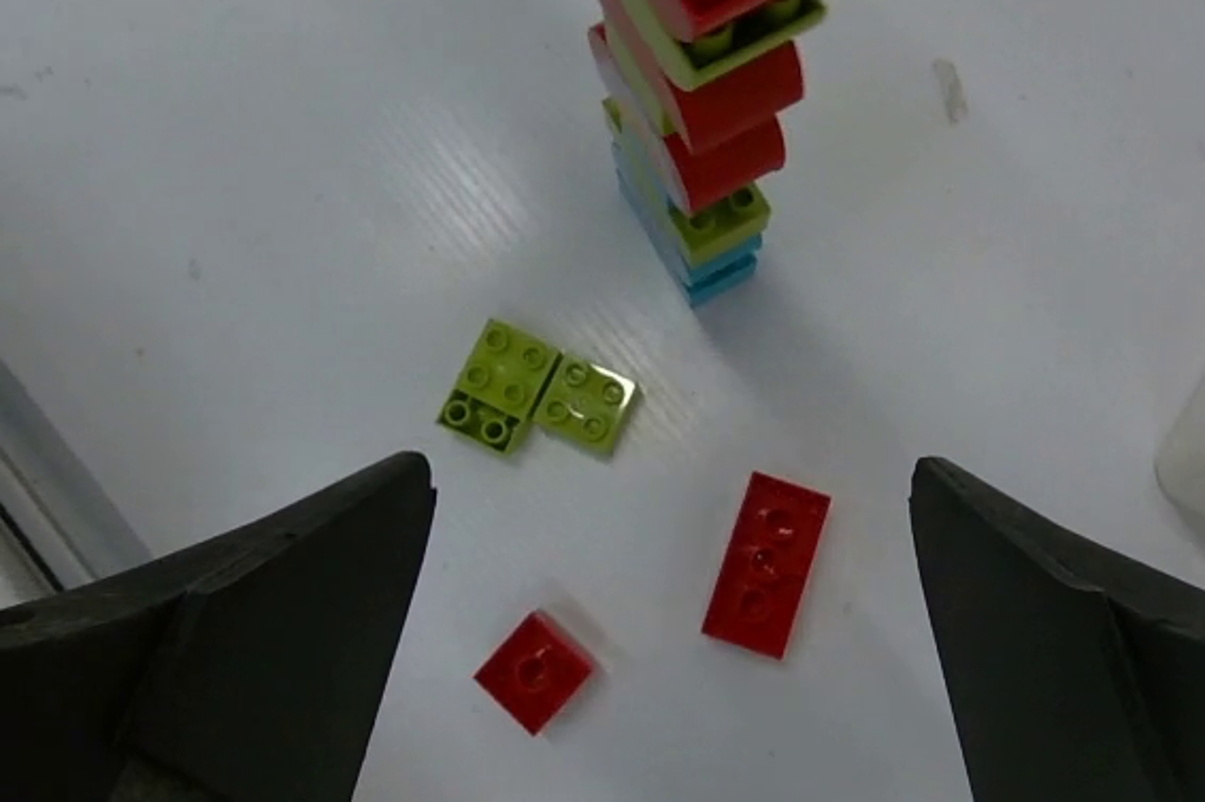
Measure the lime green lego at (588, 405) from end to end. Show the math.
Actual size ≈ 3.3 cm
Edges: (548, 387), (624, 421)
Size in pixels = √((624 − 548)² + (421 − 387)²) = 83 px
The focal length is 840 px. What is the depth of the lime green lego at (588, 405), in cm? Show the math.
Depth = focal length × actual size ÷ size in pixels = 840 × 3.3 ÷ 83 = 33.4 cm
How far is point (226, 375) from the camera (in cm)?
34.4
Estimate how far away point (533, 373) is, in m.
0.328
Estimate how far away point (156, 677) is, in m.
0.076
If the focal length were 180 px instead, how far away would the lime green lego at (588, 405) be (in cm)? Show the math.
Depth = focal length × actual size ÷ size in pixels = 180 × 3.3 ÷ 83 = 7.2 cm
